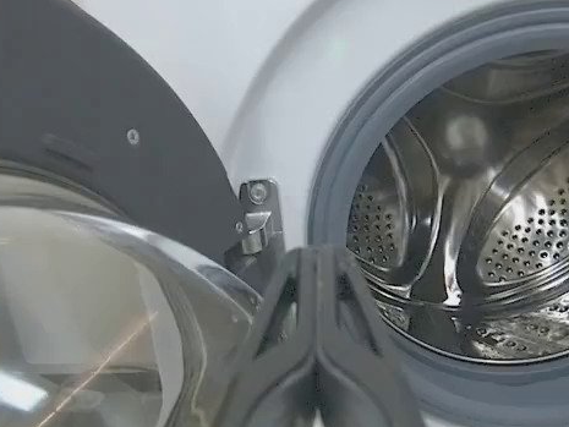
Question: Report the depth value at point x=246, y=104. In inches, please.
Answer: 16.6 inches.

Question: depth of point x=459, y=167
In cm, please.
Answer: It's roughly 79.6 centimetres from the lens.

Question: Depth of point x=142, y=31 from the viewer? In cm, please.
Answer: It's 41.1 centimetres away.

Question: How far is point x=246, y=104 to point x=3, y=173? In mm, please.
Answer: They're about 197 millimetres apart.

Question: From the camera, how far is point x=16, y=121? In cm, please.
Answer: 25.4 centimetres, roughly.

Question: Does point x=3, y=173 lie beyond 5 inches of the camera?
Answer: yes

